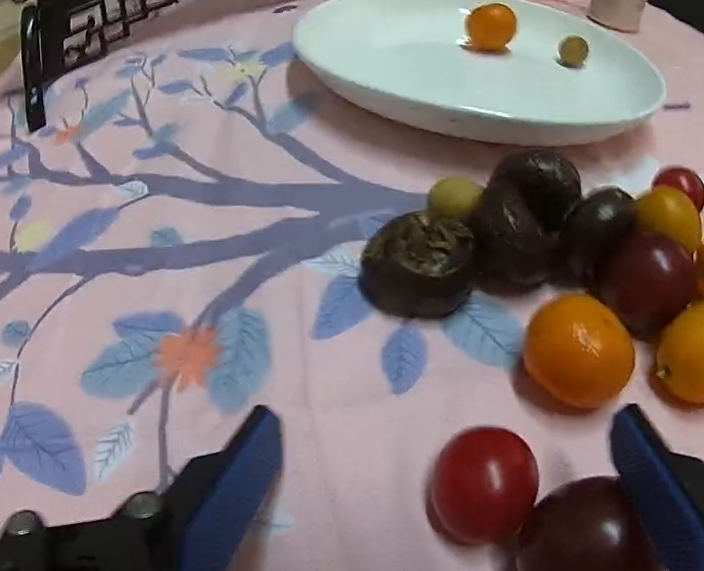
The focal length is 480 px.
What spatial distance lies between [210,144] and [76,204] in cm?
8.5

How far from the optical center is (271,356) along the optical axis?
16.1 centimetres

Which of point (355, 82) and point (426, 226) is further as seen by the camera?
point (355, 82)

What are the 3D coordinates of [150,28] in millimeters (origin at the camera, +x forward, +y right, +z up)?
(400, -216, 252)

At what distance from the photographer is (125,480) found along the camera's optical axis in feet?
0.433

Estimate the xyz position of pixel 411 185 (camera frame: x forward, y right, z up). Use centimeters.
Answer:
(22.1, 2.8, 4.8)

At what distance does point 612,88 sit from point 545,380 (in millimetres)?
263

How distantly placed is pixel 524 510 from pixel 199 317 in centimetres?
13.0

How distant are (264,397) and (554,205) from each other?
0.128m

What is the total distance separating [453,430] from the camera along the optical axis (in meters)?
0.139

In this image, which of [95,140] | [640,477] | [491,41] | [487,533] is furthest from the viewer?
[491,41]

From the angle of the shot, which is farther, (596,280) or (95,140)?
(95,140)

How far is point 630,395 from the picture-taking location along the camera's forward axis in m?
0.142

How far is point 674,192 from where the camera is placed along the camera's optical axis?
170 mm

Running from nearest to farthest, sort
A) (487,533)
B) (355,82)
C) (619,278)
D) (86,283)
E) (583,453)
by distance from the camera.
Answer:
1. (487,533)
2. (583,453)
3. (619,278)
4. (86,283)
5. (355,82)

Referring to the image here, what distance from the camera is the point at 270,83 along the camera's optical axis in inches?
11.60

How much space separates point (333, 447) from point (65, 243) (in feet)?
0.562

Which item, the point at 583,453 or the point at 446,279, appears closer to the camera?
the point at 583,453

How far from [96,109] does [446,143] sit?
0.258 meters

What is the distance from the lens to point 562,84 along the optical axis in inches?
11.53

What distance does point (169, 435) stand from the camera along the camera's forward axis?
143 mm

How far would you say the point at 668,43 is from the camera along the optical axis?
40.4 centimetres

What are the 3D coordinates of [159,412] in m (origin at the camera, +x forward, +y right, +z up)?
(0.149, -0.067, -0.042)
